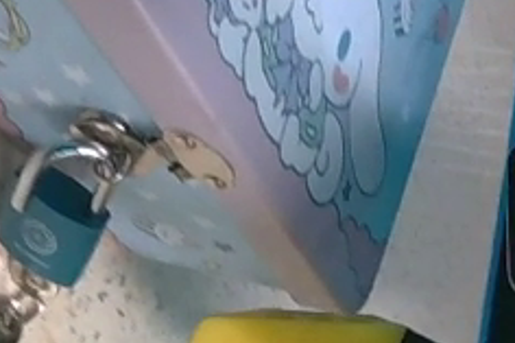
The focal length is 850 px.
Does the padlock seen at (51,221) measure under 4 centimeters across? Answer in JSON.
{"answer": true}

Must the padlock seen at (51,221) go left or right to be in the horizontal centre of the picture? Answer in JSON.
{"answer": "right"}

